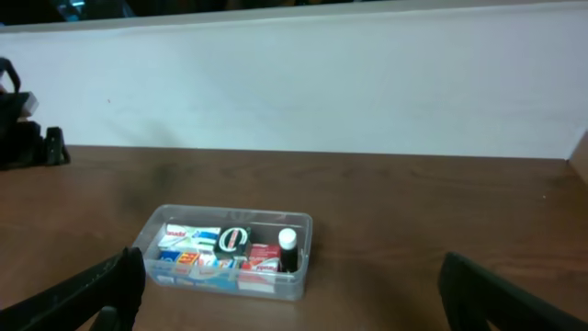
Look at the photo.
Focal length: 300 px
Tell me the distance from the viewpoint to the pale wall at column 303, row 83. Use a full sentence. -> The scene depth at the pale wall at column 303, row 83 is 0.737 metres.
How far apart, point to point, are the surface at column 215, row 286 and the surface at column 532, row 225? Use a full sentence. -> distance from the surface at column 215, row 286 to the surface at column 532, row 225 is roughly 0.642 metres
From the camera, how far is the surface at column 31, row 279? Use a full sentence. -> Looking through the camera, the surface at column 31, row 279 is about 0.610 metres away.
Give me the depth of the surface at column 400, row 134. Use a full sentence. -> The surface at column 400, row 134 appears at a camera distance of 0.785 metres.
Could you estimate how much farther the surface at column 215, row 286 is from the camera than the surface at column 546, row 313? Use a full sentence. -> The depth gap between the surface at column 546, row 313 and the farther surface at column 215, row 286 is 0.479 metres.
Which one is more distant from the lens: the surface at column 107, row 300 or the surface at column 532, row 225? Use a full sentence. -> When the surface at column 107, row 300 and the surface at column 532, row 225 are compared by camera distance, the farther is the surface at column 532, row 225.
